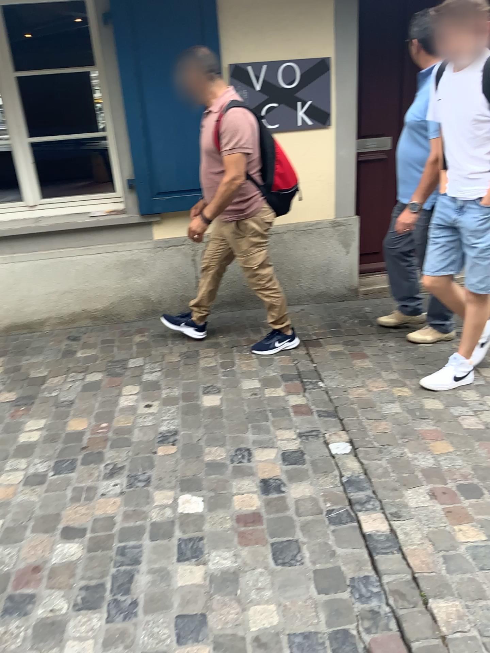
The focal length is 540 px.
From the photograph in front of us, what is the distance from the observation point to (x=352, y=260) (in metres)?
3.79

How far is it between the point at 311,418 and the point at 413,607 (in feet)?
3.33

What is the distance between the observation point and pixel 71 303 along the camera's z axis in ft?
11.3

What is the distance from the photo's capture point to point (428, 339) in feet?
10.2

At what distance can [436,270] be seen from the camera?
100 inches

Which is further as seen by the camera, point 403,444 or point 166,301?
point 166,301

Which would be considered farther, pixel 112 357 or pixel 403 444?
pixel 112 357

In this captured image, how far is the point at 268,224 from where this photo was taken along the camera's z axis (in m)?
2.93

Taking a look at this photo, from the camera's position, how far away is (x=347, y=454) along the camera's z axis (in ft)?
7.31

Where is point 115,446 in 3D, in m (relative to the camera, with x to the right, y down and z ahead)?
(-0.56, 0.55, 2.34)

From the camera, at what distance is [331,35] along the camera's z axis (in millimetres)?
3184

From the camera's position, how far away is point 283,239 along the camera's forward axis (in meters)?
3.54

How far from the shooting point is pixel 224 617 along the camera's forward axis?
1564 millimetres

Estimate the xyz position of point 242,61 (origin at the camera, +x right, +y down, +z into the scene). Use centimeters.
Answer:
(-1, -149, 313)

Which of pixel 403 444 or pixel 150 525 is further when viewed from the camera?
pixel 403 444

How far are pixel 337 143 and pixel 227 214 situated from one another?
1.15 m

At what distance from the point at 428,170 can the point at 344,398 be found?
3.62 feet

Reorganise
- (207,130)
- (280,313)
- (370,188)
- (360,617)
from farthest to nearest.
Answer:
(370,188) > (280,313) > (207,130) > (360,617)

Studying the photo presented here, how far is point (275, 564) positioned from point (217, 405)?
0.98 meters

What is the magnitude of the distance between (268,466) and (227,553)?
0.46 meters

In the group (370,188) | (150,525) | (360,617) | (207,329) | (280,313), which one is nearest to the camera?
(360,617)

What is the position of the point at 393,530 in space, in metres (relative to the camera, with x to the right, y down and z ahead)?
(0.50, 0.71, 1.83)

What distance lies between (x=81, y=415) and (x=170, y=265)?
1213mm
